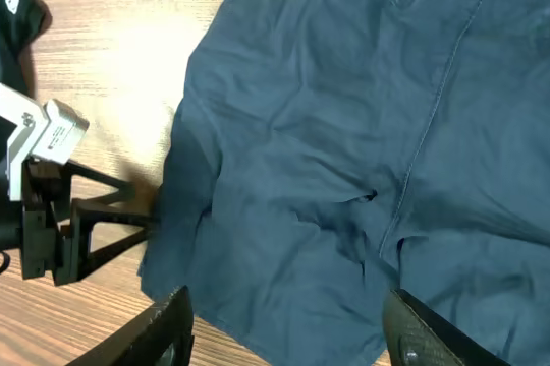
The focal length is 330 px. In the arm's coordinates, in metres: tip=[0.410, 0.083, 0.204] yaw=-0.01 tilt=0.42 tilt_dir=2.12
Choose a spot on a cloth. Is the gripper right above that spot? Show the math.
Cloth: pixel (396, 157)
Going straight down, the gripper lands at: (350, 204)
Offset right in the image ~ 0.040 m
Offset up in the image ~ 0.042 m
Image right, in the arm's axes = (cos(yaw), sin(yaw)) = (cos(-0.01), sin(-0.01)) = (1.000, -0.010)
Image up, in the arm's axes = (-sin(yaw), cos(yaw)) = (0.010, 1.000)
Move = offset right * image right + offset up * image up = 0.040 * (1.000, -0.010) + 0.042 * (0.010, 1.000) = (0.040, 0.042) m
Target = tip + move = (0.410, 0.083) + (0.040, 0.042) = (0.450, 0.125) m
Length of the move = sqrt(0.040**2 + 0.042**2) = 0.058 m
Lined up (within 0.02 m)? 0.058 >= 0.02, so no
